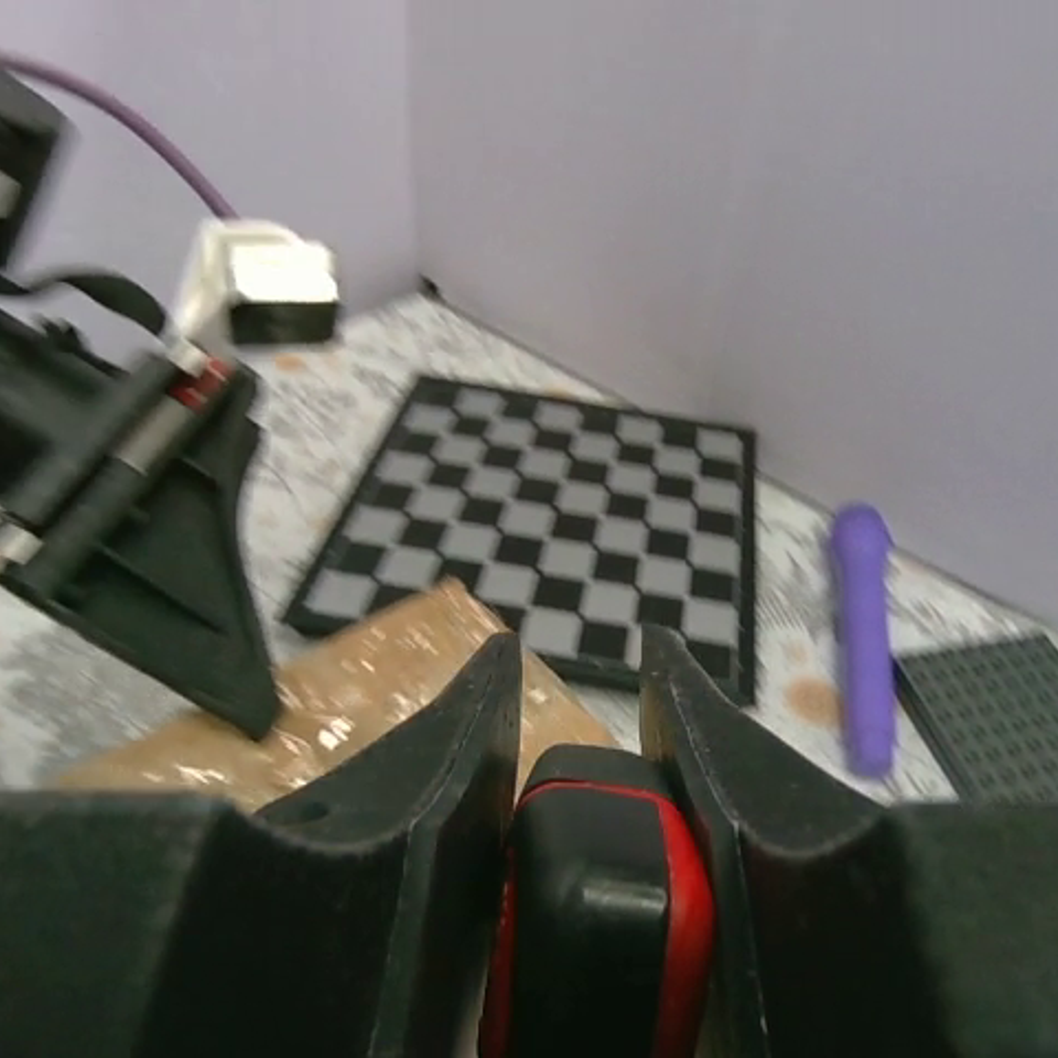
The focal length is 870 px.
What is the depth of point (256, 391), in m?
0.295
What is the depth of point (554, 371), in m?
0.870
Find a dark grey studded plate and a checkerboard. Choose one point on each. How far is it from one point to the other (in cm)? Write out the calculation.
Dark grey studded plate: pixel (1012, 721), depth ≈ 56.1 cm
Checkerboard: pixel (596, 523), depth ≈ 66.5 cm
Difference across the image ≈ 30.1 cm
Depth difference = 66.5 - 56.1 = 10.4 cm
Total distance = √(difference across the image² + depth difference²) = √(30.1² + 10.4²) = 31.8 cm
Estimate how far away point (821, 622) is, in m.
0.642
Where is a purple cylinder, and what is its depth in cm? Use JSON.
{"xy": [860, 541], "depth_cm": 65.2}
